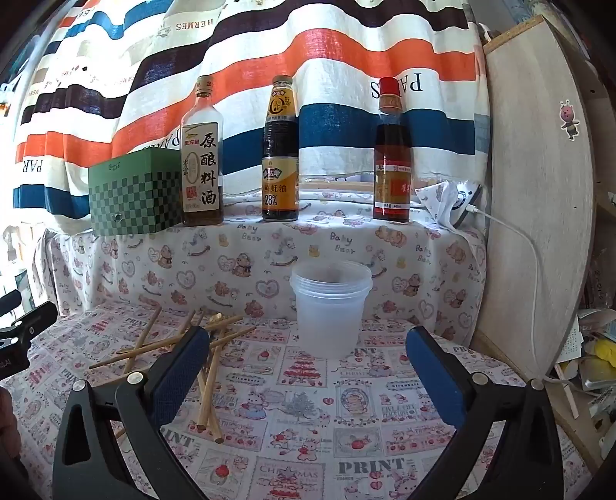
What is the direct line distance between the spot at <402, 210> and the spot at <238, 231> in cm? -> 25.6 centimeters
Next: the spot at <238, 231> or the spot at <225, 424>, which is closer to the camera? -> The spot at <225, 424>
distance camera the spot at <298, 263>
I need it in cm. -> 34.0 centimeters
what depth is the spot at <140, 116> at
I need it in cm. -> 31.4 centimeters
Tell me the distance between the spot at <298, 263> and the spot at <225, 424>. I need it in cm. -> 23.4 centimeters
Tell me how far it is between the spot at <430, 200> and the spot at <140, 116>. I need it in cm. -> 59.2 centimeters
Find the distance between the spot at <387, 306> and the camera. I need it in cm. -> 35.9 centimeters
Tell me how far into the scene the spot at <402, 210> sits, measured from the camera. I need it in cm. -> 35.3 centimeters
